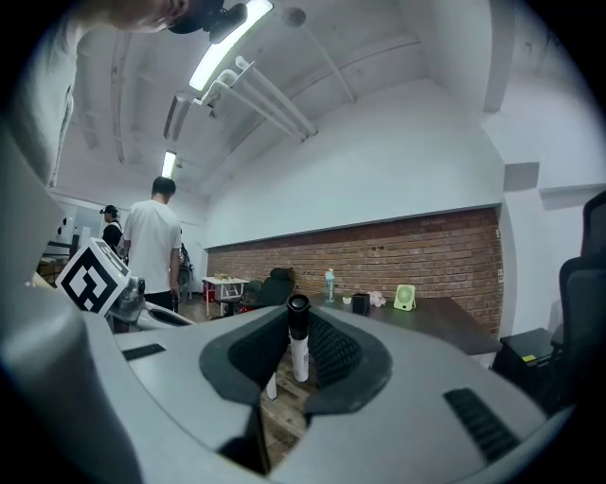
1. The point at x=193, y=192 nearer to the lens than the point at x=287, y=194?
No
2. Depth of the point at x=217, y=212 from the viewer, in feet?
11.6 feet, roughly.
3. Estimate the distance from the camera to the point at x=199, y=205. Measure in feet.
About 13.2 feet from the camera.
4. Let me check the distance from the point at x=244, y=214 to the point at x=199, y=205. Measure in feet.
I get 9.2 feet.
5. Estimate how far the point at x=198, y=147 lies from the point at x=217, y=212 in the physical scene. Measure in feet.
My estimate is 5.7 feet.
6. What's the distance from my viewpoint to the point at x=269, y=122, in feet?
Its depth is about 6.2 feet.
7. distance from camera to the point at x=244, y=214, in feet?
Approximately 8.3 feet.
